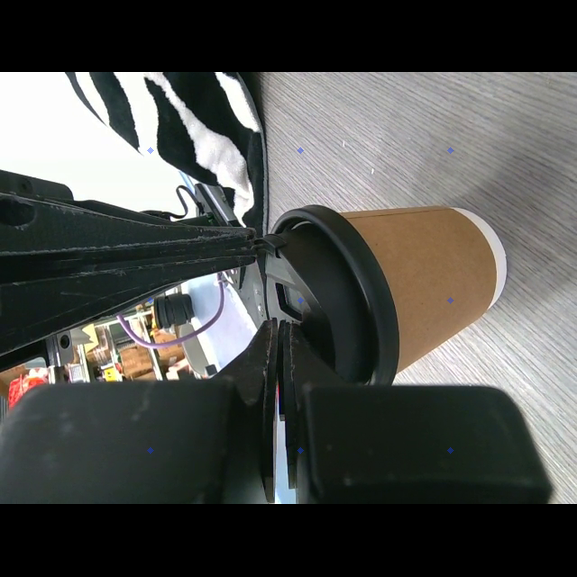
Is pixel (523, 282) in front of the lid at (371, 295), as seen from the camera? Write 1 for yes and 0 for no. 0
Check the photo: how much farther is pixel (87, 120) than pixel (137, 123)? The gap is 287 mm.
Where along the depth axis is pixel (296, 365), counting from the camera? Depth: 96 mm.
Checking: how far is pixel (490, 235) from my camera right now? 164 mm.
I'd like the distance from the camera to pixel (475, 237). It's roughly 157 mm from the lens.
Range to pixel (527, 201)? The camera is 151 mm from pixel (527, 201).
